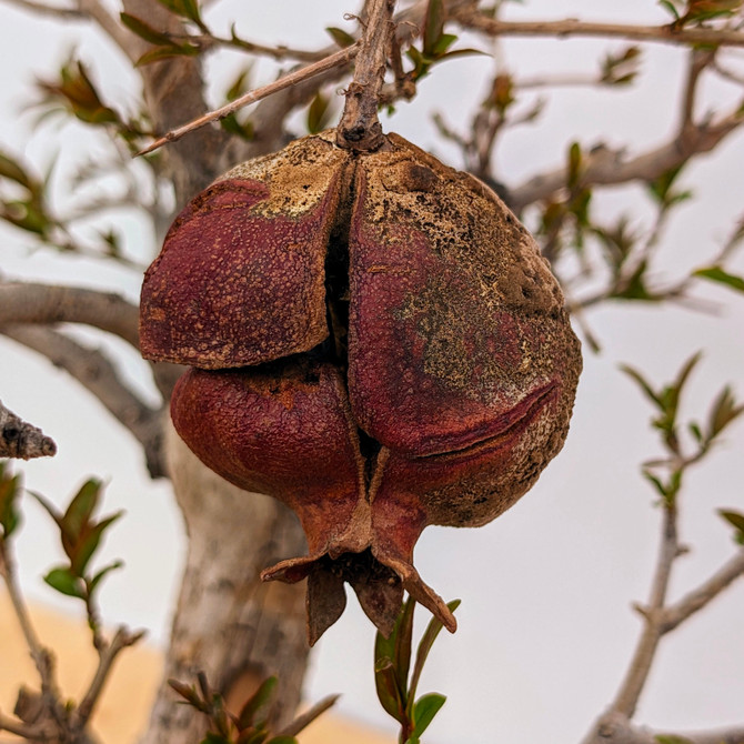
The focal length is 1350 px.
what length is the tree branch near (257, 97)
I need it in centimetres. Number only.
4
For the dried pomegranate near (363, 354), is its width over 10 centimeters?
nope
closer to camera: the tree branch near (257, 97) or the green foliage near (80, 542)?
tree branch
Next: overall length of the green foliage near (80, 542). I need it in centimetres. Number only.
3
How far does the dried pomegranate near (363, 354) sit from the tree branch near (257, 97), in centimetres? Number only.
5
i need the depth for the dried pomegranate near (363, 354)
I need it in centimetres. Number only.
21
